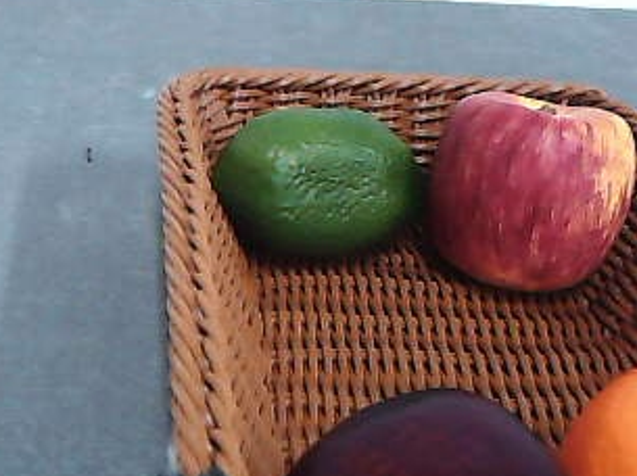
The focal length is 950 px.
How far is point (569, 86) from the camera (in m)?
0.40
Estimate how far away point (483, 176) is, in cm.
33.3
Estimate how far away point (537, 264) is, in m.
0.34
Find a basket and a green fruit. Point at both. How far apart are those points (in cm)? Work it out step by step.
Basket: at (285, 347), depth ≈ 32.7 cm
Green fruit: at (312, 180), depth ≈ 34.0 cm
Offset across the image ≈ 6.0 cm
Depth offset = 34.0 − 32.7 = 1.3 cm
Straight-line distance = √(offset across the image² + depth offset²) = √(6.0² + 1.3²) = 6.1 cm
